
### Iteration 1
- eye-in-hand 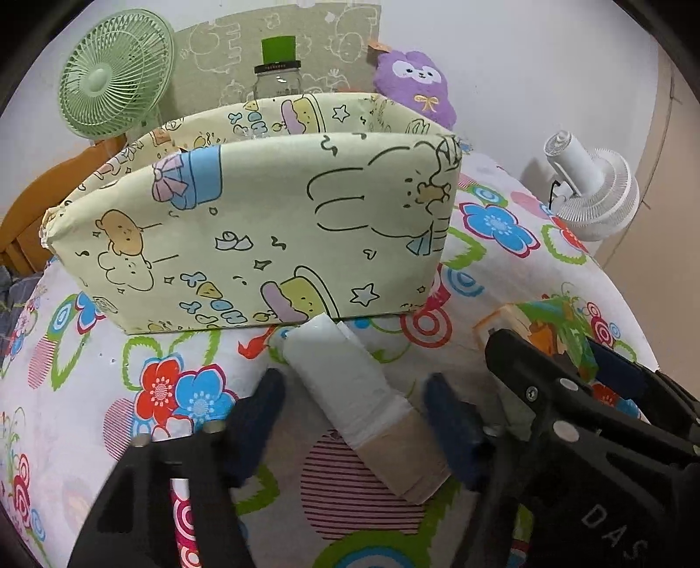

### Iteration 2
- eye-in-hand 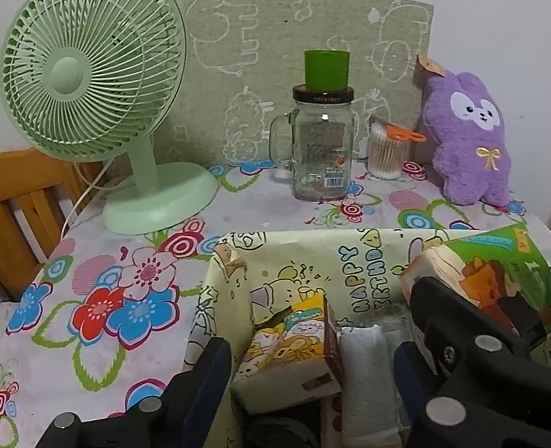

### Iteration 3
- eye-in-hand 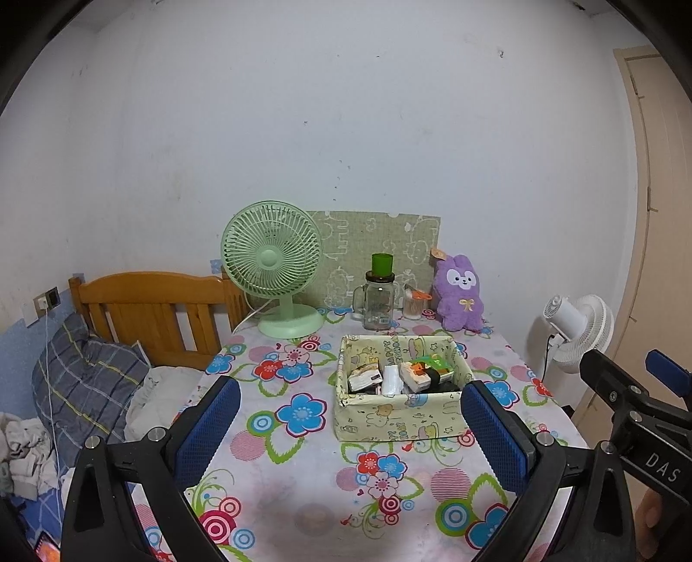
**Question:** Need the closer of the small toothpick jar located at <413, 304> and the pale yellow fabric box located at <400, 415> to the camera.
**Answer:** the pale yellow fabric box

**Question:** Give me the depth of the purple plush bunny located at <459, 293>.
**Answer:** ~66.1 cm

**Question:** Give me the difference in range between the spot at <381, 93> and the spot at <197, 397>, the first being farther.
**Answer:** ~15.5 cm

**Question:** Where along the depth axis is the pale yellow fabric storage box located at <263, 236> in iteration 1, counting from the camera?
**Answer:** ~9.4 cm

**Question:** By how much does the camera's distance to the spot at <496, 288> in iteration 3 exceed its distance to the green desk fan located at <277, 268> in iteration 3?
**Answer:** ~26.9 cm

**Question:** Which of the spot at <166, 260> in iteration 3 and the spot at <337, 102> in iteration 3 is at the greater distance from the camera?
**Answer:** the spot at <166, 260> in iteration 3

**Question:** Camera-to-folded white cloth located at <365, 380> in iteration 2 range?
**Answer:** ~13.4 cm

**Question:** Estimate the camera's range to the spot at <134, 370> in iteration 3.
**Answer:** ~68.1 cm

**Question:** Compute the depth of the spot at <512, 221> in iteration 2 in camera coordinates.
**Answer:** ~35.0 cm

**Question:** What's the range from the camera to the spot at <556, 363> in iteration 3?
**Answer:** ~70.0 cm

